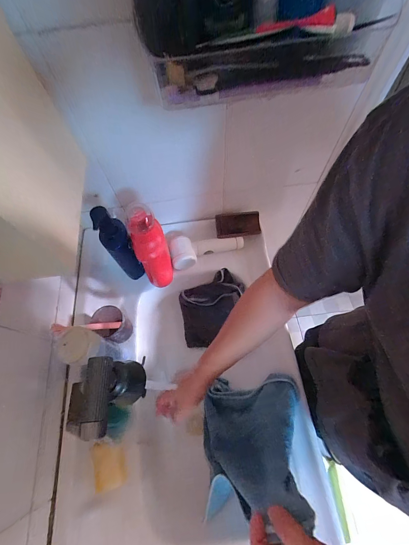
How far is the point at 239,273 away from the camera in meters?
0.692

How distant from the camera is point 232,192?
0.597 m

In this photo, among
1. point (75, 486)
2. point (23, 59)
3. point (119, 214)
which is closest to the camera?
point (23, 59)

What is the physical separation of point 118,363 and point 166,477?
1.166 ft

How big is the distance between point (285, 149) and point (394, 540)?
1381mm

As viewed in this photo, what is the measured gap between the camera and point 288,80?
29.6cm

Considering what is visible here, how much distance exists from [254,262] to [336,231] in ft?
1.452

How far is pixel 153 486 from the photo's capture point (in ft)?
1.578

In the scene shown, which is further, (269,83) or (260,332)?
(260,332)

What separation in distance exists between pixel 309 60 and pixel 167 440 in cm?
66.9

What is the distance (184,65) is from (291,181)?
411 millimetres

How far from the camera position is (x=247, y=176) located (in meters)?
0.554

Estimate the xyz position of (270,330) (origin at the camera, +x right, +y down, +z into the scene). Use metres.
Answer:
(0.109, 0.096, 0.410)

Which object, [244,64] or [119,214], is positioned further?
[119,214]

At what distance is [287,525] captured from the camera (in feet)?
0.873

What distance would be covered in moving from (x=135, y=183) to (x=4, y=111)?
253 millimetres

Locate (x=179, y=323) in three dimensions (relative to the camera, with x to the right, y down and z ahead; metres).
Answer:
(-0.072, 0.150, 0.725)

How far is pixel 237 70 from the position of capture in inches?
11.02

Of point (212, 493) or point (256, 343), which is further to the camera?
point (212, 493)

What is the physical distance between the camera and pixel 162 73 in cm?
27.2

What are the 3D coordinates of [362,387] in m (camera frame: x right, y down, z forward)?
(0.215, 0.157, 0.338)

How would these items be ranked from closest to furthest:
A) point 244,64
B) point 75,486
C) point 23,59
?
1. point 244,64
2. point 23,59
3. point 75,486

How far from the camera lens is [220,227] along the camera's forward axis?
2.140 ft
